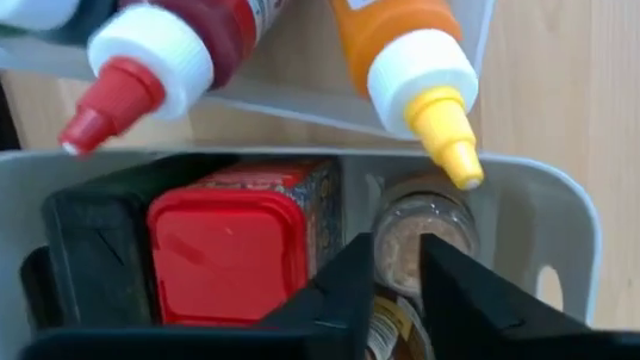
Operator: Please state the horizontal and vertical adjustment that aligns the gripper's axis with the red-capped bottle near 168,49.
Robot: left 5.8 cm, up 5.4 cm
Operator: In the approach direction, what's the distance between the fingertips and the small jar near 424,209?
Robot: about 2.0 cm
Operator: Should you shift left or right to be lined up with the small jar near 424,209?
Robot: right
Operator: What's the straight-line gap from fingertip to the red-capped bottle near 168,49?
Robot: about 7.9 cm
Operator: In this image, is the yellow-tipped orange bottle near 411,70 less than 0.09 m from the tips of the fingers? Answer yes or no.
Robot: yes
